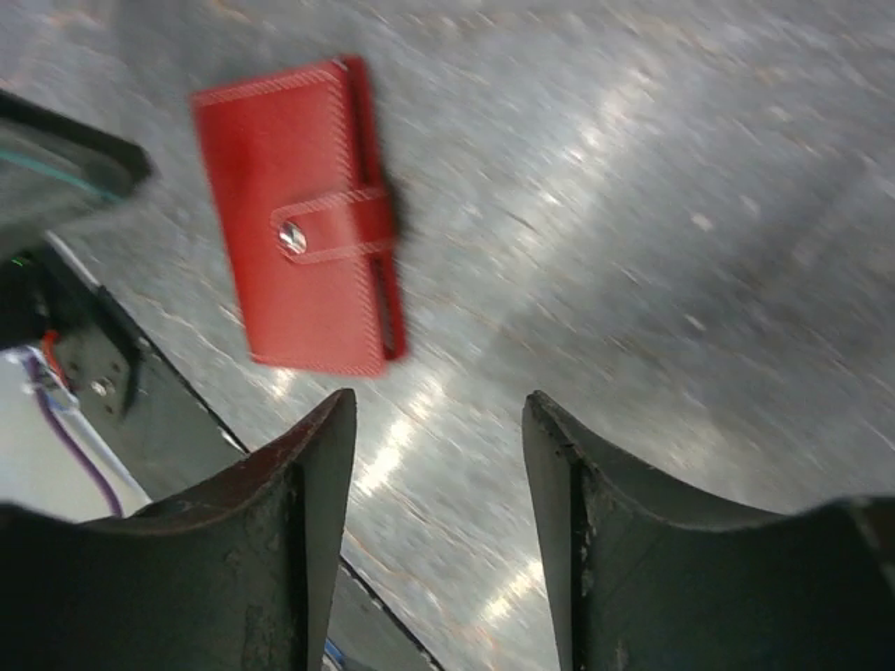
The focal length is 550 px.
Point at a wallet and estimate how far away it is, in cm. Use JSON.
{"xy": [287, 139], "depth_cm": 18.0}
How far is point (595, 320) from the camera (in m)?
0.158
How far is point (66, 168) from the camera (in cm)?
16.0
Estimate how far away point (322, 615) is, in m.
0.105
